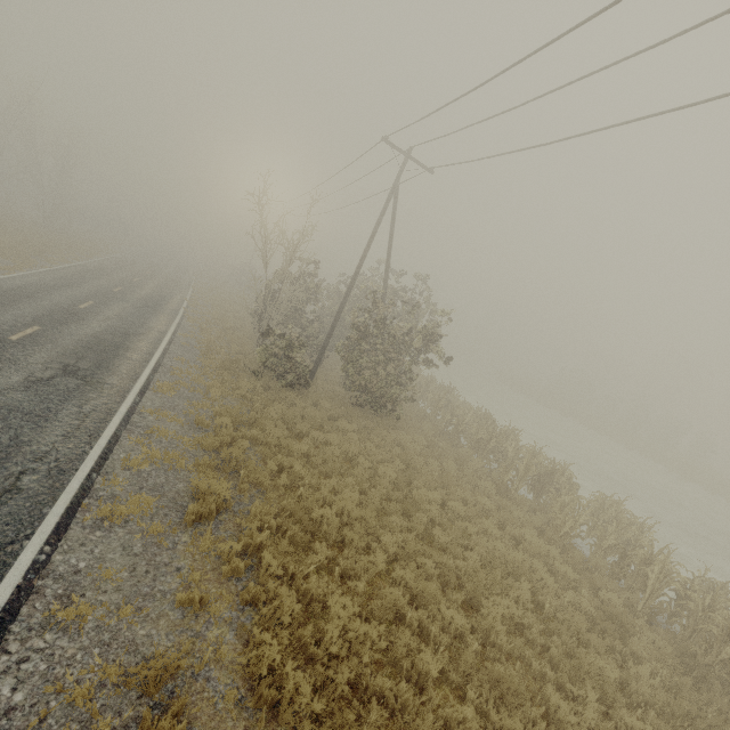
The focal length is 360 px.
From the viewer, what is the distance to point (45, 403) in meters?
8.57

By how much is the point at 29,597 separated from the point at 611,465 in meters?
33.5

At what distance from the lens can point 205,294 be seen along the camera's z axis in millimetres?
33719

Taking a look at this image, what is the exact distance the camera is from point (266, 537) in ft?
22.4

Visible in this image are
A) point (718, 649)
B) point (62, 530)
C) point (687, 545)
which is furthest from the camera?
point (687, 545)

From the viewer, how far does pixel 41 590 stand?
4.90 m

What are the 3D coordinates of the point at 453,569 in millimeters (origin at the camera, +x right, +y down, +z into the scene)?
(2076, 4807, 8570)

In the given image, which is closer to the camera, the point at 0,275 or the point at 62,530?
the point at 62,530

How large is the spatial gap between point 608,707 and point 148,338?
18.2 metres

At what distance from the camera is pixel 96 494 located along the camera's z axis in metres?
6.80

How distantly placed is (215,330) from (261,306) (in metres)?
5.04

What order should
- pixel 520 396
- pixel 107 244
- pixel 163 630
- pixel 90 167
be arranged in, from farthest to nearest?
pixel 90 167, pixel 520 396, pixel 107 244, pixel 163 630

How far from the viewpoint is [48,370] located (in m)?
10.0

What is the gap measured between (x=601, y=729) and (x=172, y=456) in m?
9.43

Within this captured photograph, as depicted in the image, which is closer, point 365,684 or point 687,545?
point 365,684

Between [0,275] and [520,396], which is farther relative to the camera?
[520,396]

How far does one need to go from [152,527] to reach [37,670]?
2.47 metres

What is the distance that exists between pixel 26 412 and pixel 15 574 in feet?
14.9

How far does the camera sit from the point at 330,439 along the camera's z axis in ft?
42.0

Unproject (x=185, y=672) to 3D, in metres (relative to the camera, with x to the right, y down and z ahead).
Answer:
(-2.08, 3.57, 4.23)

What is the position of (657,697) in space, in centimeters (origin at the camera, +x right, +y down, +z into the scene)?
(542, 616, 677)

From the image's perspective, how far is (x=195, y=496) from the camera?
7492 mm
